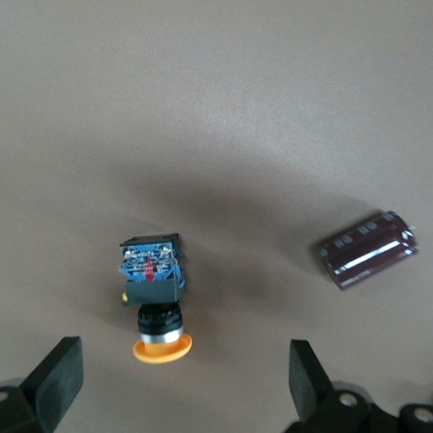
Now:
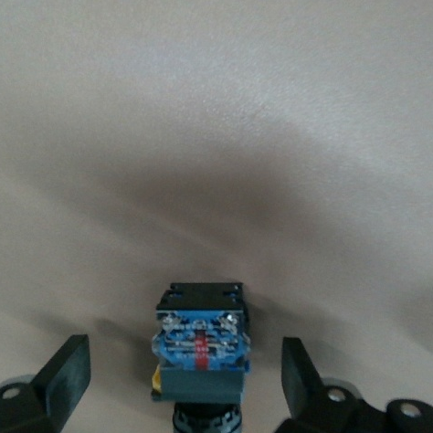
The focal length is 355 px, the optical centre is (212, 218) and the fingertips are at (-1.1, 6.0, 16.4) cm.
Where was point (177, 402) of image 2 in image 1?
[138, 305]
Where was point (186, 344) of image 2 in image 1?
[139, 266]
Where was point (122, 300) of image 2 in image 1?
[101, 249]
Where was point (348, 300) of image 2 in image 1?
[247, 238]
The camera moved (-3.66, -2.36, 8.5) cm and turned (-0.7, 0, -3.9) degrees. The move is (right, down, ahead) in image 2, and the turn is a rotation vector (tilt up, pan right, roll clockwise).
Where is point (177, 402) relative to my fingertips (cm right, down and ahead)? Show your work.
Match in image 1: (138, 305)
Lens distortion: small
Corrected for the turn = (138, 305) rotated by (0.7, 0, 3.9) degrees = (133, 295)
Parallax in y = 295 − 402 = -107 px
Pixels from centre = 295 − 218 = 77 px
Depth = (focal length × move down − pixels from centre × move ahead) ÷ parallax = (355 × (-2.36) − 77 × 8.5) ÷ (-107) = (-837.8 − 654.5) ÷ (-107) = -1492.3 ÷ (-107) = 13.9 cm
Right of the camera = (x − centre x) × depth ÷ focal length = (177 − 212) × 13.9 ÷ 355 = -1.4 cm
Down from the camera = (y − centre y) × depth ÷ focal length = (402 − 218) × 13.9 ÷ 355 = 7.2 cm
Offset = (right, down, depth) − fingertips = (-1.4, 7.2, 13.9) − (-1.1, 6.0, 16.4) = (-0.3, 1.2, -2.5) cm
Would the fingertips close on that exact spot? maybe
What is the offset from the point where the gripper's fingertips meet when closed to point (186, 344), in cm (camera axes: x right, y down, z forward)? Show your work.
Match in image 1: (139, 266)
Lens distortion: small
Corrected for the turn = (139, 266) rotated by (0.7, 0, 3.9) degrees = (136, 257)
Parallax in y = 257 − 344 = -87 px
Pixels from centre = 257 − 218 = 39 px
Depth = (focal length × move down − pixels from centre × move ahead) ÷ parallax = (355 × (-2.36) − 39 × 8.5) ÷ (-87) = (-837.8 − 331.5) ÷ (-87) = -1169.3 ÷ (-87) = 13.4 cm
Right of the camera = (x − centre x) × depth ÷ focal length = (186 − 212) × 13.4 ÷ 355 = -1.0 cm
Down from the camera = (y − centre y) × depth ÷ focal length = (344 − 218) × 13.4 ÷ 355 = 4.8 cm
Offset = (right, down, depth) − fingertips = (-1.0, 4.8, 13.4) − (-1.1, 6.0, 16.4) = (0.1, -1.2, -3.0) cm
Would the fingertips close on that exact spot? maybe
